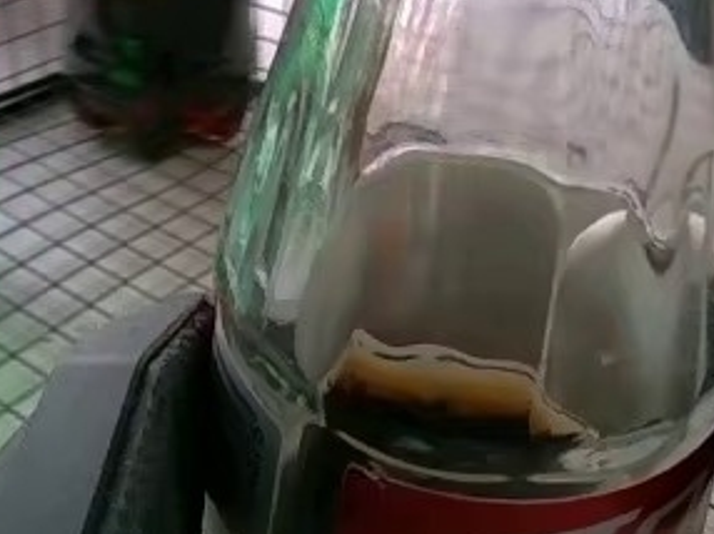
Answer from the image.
point column 418, row 410 depth: 71 millimeters
range point column 166, row 343 to point column 38, row 158: 241 millimeters
point column 195, row 93 range from camera: 304 millimeters
point column 325, row 507 range from camera: 75 millimeters
distance camera to point column 166, row 343: 85 millimeters
point column 498, row 490 distance from lens: 71 millimeters
